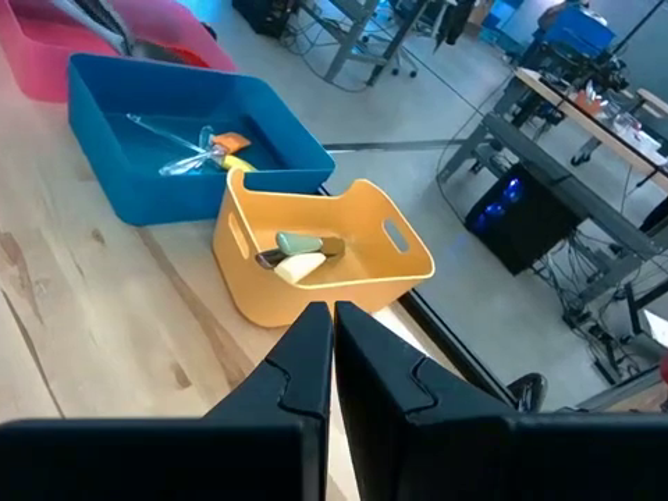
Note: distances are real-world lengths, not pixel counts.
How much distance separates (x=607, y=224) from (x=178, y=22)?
7.960 ft

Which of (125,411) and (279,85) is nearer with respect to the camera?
(125,411)

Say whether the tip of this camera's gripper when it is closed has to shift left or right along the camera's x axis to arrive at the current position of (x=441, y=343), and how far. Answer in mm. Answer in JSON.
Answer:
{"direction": "right", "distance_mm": 115}

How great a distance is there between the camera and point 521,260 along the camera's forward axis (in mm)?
2701

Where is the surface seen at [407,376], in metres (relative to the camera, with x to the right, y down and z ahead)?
(0.011, 0.019, 0.070)

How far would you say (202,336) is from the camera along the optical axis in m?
0.362

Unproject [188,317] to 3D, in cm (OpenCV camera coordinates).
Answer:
(-12.0, 5.6, 36.6)

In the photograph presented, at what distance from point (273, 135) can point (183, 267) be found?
0.262 metres

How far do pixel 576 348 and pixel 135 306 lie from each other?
264.8 cm

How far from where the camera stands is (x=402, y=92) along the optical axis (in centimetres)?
399.5

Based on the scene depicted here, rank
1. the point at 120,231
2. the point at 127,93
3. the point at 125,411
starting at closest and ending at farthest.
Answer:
the point at 125,411
the point at 120,231
the point at 127,93

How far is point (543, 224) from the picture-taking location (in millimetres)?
2587

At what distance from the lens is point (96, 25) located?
0.515 metres

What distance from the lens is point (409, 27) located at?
3.407m

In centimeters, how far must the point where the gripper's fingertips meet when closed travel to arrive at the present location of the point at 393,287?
32.1

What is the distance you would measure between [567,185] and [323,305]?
270.9cm

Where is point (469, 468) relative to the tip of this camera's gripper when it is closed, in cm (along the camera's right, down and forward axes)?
(1.1, 0.2, -6.7)

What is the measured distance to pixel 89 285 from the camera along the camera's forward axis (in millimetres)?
338

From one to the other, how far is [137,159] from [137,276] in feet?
0.521

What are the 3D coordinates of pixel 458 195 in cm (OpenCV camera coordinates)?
(81.2, -36.3, 306.1)

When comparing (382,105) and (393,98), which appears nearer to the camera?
(382,105)

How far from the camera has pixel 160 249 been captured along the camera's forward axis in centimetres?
39.9

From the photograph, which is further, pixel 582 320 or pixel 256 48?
pixel 256 48

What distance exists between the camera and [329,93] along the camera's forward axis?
10.375 feet

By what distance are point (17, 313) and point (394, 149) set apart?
294.8 centimetres

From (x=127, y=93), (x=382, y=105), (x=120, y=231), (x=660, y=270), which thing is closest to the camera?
(x=120, y=231)

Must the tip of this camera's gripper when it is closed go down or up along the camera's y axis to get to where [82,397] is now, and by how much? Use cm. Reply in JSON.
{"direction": "down", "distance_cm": 7.8}
